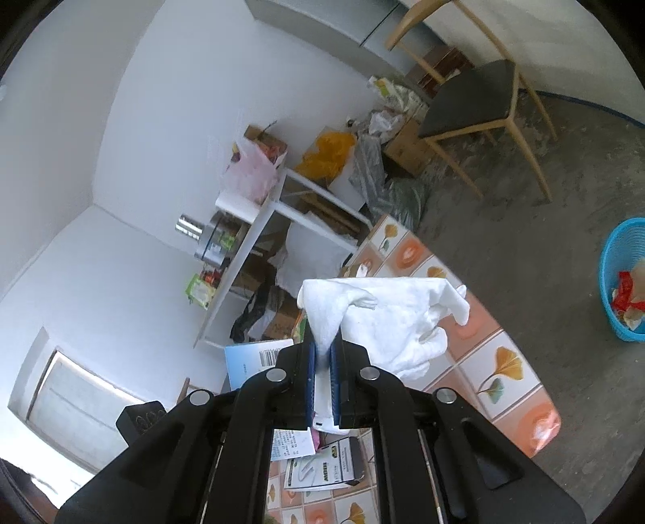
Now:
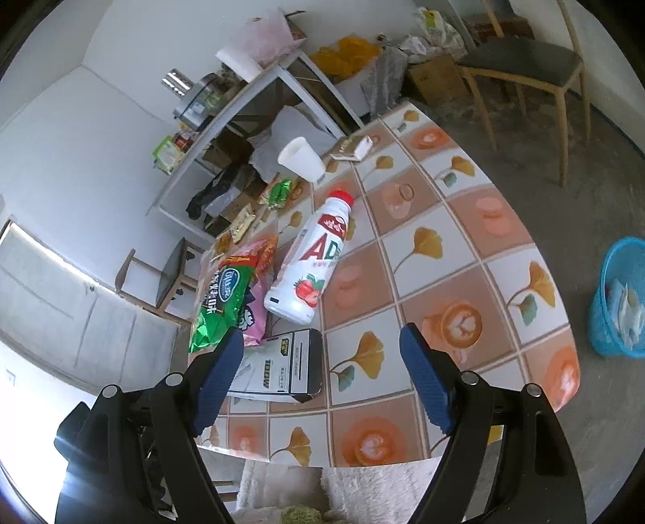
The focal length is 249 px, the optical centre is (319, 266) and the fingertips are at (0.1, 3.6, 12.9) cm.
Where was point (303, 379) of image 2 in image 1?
[350, 470]
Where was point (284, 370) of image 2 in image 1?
[337, 467]
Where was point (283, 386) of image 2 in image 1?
[338, 477]
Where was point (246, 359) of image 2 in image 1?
[309, 464]
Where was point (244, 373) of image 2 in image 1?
[309, 474]
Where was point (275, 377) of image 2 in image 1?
[331, 472]
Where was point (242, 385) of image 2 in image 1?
[309, 482]
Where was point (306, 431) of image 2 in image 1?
[359, 504]
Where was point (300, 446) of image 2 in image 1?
[357, 514]
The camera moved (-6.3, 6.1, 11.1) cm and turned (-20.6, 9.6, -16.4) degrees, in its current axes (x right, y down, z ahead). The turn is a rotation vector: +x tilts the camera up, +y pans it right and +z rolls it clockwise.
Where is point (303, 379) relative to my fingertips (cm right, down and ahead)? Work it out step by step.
Match in image 1: (350, 470)
Lens distortion: too large to triangulate
Depth ≈ 25.1 cm
Right of the camera ≈ -1.8 cm
Down from the camera ≈ 12.3 cm
From the fingertips = (right, down, depth) - fingertips = (-1.8, 12.3, 25.1) - (0.1, 3.6, 12.9) = (-1.9, 8.7, 12.2) cm
Between the fingers? no
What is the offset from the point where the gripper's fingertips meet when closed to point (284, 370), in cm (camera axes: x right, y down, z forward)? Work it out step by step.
Match in image 1: (337, 467)
Lens distortion: too large to triangulate
Depth ≈ 27.1 cm
Right of the camera ≈ -4.0 cm
Down from the camera ≈ 12.1 cm
From the fingertips = (right, down, depth) - fingertips = (-4.0, 12.1, 27.1) - (0.1, 3.6, 12.9) = (-4.1, 8.5, 14.2) cm
Between the fingers? no
